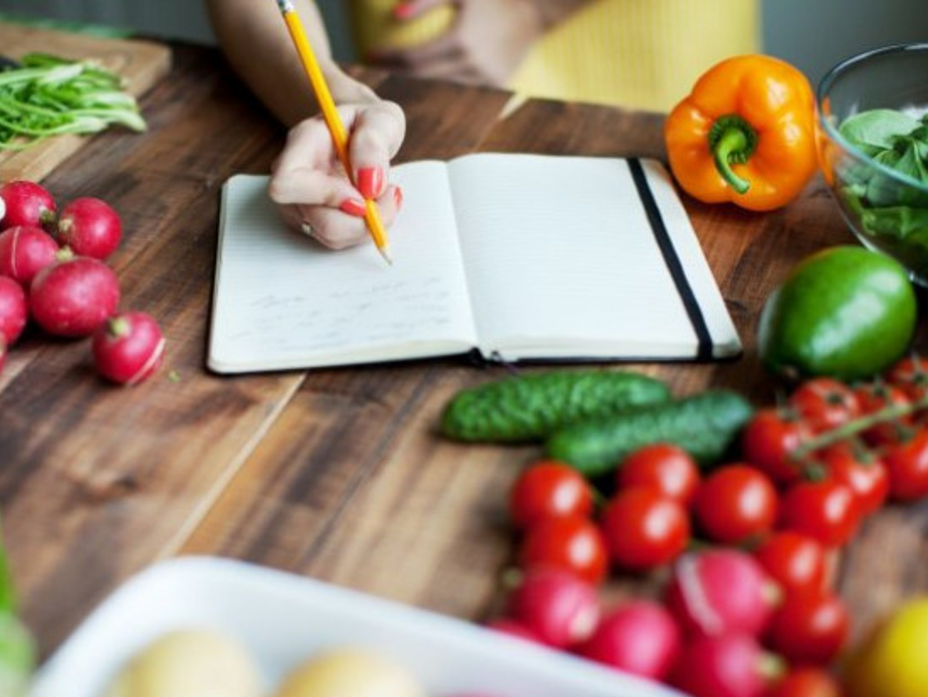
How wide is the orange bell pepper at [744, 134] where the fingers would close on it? 3.3 inches
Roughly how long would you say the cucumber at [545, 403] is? 4.2 inches
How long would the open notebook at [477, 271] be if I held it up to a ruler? 10.2 inches
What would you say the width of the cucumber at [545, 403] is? 1.1 inches
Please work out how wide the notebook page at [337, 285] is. 5.1 inches
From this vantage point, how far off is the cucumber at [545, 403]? 33.6 inches
